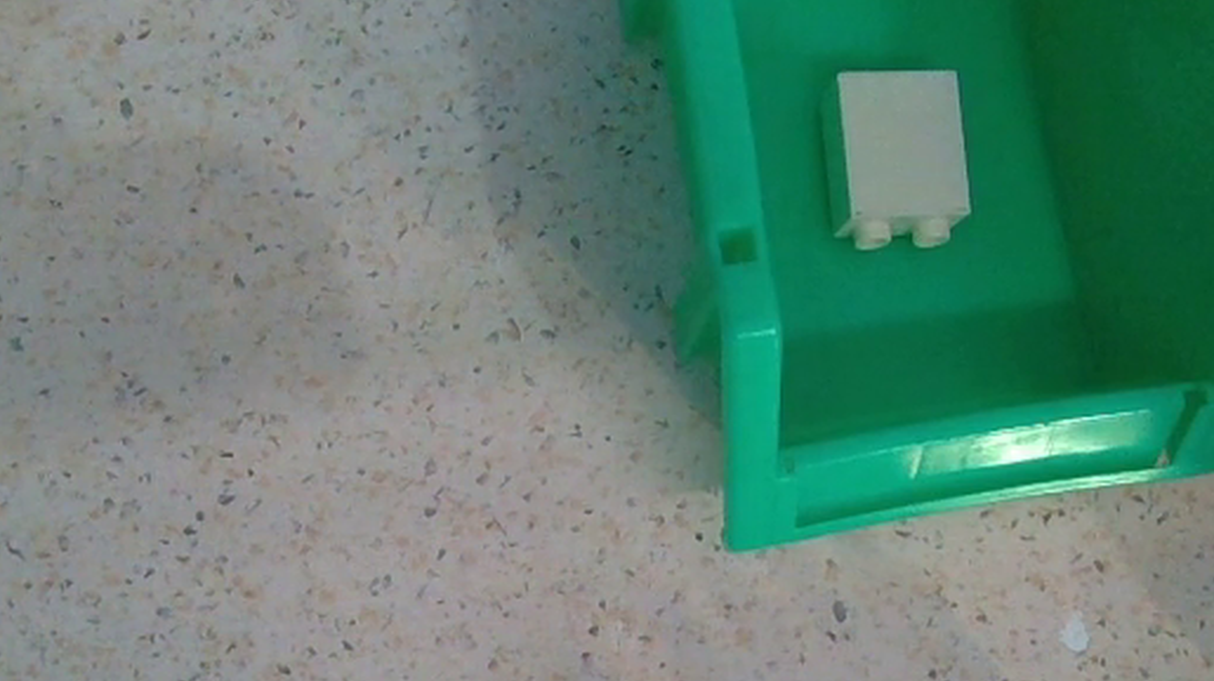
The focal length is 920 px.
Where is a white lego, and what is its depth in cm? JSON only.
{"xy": [896, 147], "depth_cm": 23.0}
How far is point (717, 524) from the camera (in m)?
0.24
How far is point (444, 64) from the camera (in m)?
0.25
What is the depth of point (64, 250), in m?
0.24
